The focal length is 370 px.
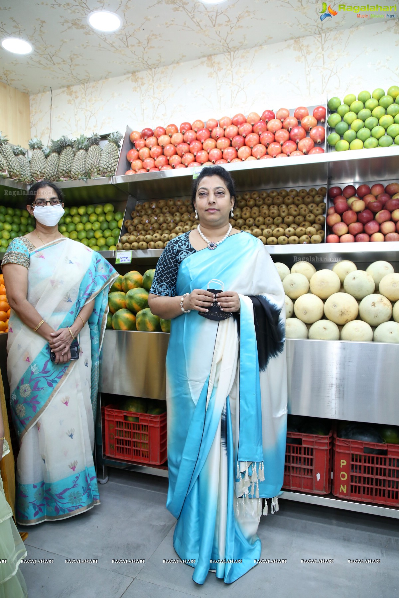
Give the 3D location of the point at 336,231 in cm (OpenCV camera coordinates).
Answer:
(102, -50, 279)

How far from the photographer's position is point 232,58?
3723mm

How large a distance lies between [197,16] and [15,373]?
323cm

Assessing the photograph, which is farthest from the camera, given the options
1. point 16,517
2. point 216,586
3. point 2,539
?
point 16,517

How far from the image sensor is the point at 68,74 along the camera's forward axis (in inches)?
164

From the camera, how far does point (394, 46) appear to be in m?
3.21

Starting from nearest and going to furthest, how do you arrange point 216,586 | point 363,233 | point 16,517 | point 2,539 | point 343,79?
point 2,539 → point 216,586 → point 16,517 → point 363,233 → point 343,79

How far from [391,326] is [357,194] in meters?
1.39

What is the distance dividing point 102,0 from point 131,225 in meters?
1.82

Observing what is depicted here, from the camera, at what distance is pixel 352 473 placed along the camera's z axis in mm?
2076

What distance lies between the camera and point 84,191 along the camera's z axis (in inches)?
143

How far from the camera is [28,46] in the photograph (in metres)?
3.68

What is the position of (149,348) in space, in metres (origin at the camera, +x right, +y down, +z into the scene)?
(-0.33, 0.32, 2.45)

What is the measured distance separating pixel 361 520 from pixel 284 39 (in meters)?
3.97

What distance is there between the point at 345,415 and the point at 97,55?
4.04 m

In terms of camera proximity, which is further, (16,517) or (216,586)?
(16,517)

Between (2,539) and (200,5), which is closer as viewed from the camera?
(2,539)

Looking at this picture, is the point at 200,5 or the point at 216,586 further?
the point at 200,5

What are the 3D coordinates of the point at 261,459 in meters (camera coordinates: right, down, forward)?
(0.29, 0.76, 1.77)

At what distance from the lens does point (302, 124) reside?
3.09 meters

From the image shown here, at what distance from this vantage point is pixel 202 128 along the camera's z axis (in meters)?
3.44

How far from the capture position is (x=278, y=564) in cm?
183

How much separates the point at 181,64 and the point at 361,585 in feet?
14.7
